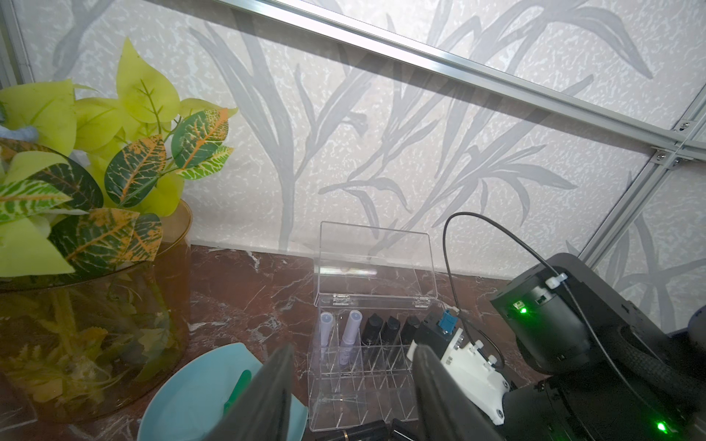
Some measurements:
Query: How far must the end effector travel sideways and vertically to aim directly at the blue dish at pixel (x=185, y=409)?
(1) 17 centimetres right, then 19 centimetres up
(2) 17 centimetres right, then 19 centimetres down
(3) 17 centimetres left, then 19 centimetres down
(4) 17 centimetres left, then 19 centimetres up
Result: (3)
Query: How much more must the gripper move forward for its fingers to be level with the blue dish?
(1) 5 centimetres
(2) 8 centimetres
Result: (2)
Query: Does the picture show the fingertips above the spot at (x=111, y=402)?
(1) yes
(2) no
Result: (1)
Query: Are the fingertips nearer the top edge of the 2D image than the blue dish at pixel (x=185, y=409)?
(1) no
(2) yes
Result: (2)
